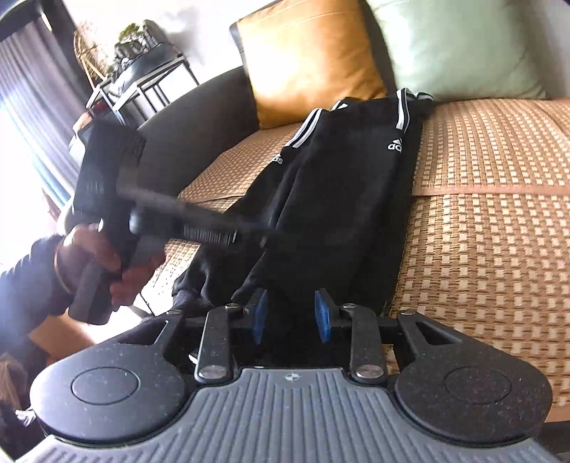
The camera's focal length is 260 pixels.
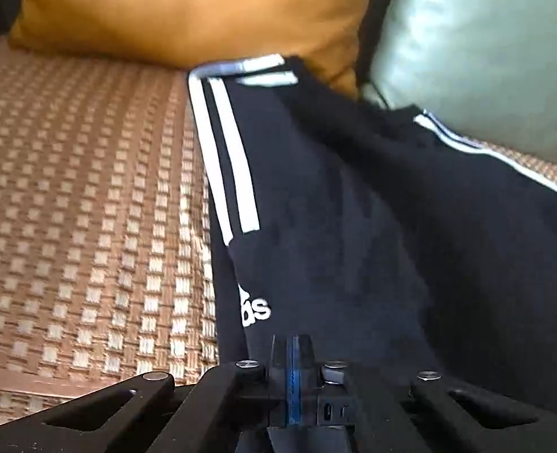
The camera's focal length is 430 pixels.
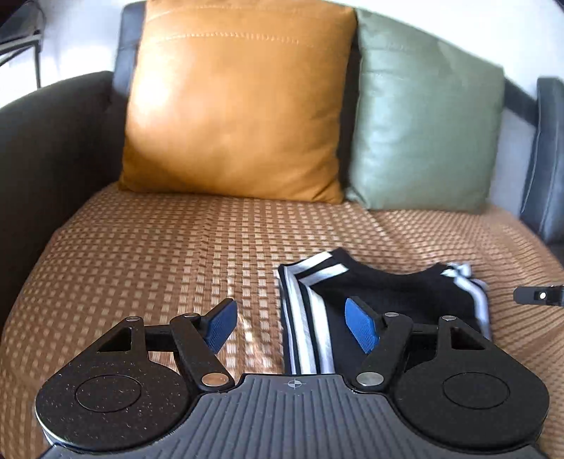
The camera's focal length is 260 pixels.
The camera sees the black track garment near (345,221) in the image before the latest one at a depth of 29 centimeters.
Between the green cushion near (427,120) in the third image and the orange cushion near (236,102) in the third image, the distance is 35 centimeters.
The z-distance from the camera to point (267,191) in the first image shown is 38 centimeters.
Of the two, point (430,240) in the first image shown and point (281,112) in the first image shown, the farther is point (281,112) in the first image shown.
